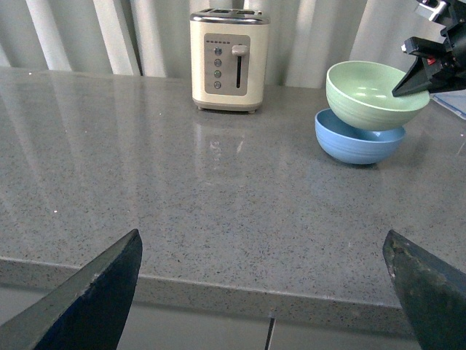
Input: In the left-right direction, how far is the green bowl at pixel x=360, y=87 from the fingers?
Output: Just about 19.6 centimetres to the right.
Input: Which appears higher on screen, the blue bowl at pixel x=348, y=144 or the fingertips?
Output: The blue bowl at pixel x=348, y=144 is higher in the camera image.
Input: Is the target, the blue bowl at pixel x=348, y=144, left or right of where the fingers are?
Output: For the blue bowl at pixel x=348, y=144, it's right.
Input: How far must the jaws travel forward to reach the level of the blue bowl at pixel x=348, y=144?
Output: 29.4 centimetres ahead.
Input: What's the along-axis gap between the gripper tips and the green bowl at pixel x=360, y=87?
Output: Close to 39.9 centimetres.
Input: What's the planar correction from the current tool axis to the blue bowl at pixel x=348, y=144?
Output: It's 15.1 centimetres to the right and 8.9 centimetres down in the gripper's frame.
